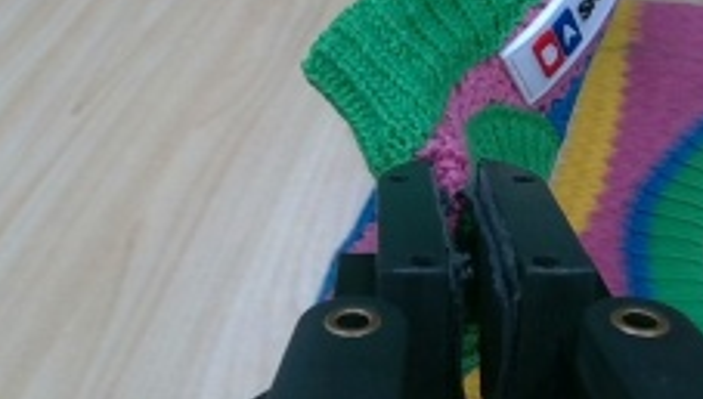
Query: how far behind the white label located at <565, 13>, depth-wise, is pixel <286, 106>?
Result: 0.128 metres
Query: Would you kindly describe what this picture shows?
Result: A black two-fingered gripper is positioned at a multicolored knitted item with a white tag, which lies on a light wood-grain surface.
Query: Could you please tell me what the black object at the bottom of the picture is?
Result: A two-fingered gripper
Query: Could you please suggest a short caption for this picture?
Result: Gripper over a colorful knitted item
